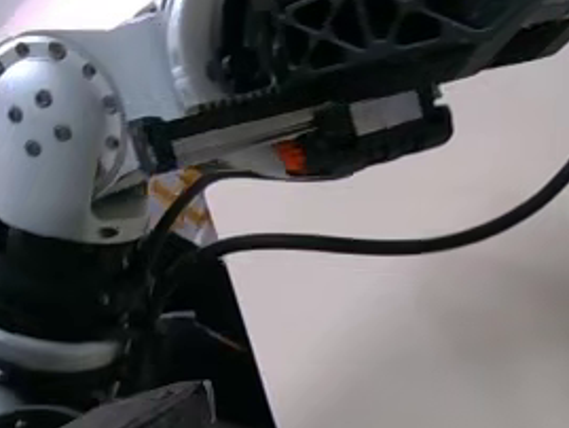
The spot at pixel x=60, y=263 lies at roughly 12.6 in from the camera.
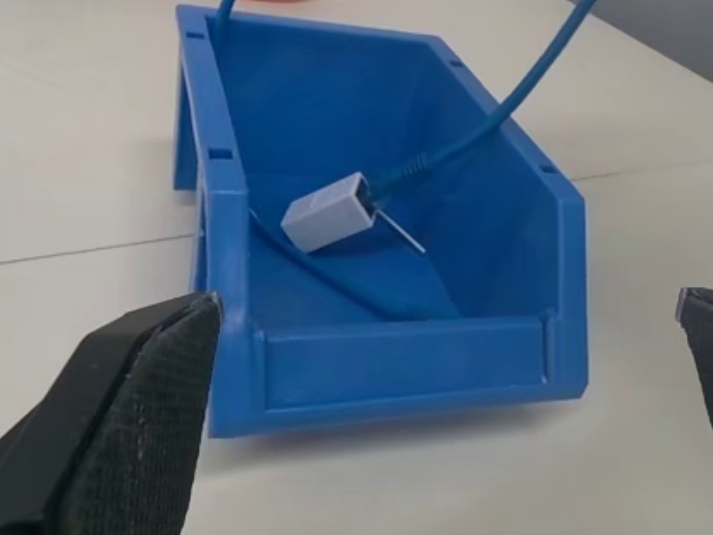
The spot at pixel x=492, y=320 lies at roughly 8.5 in from the camera.
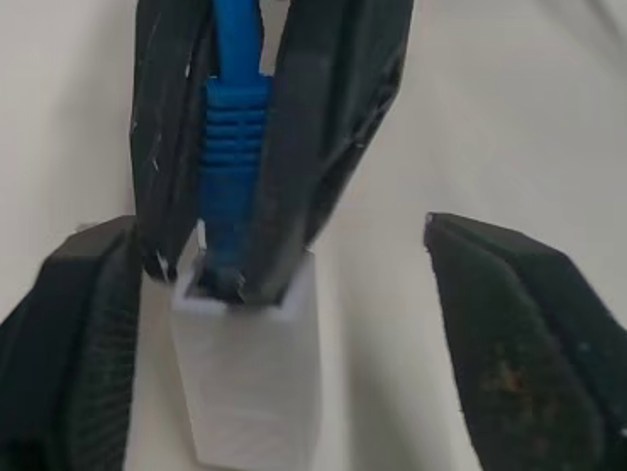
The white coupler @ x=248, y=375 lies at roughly 4.0 in from the camera.
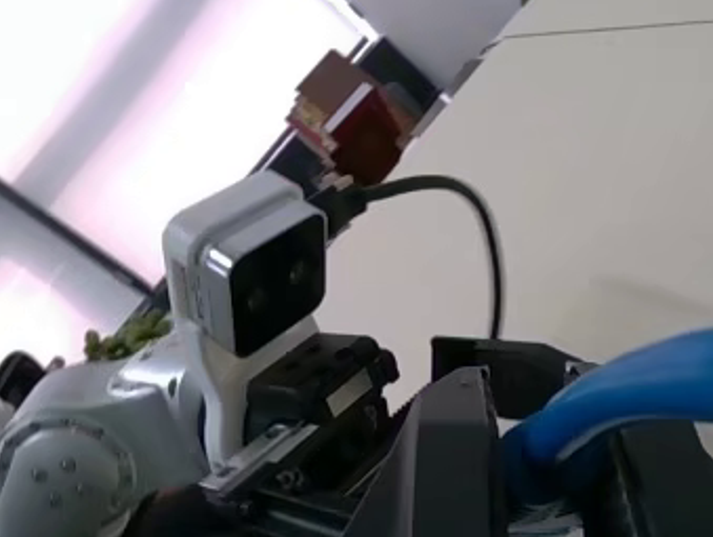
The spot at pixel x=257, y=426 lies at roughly 10.9 in from the camera.
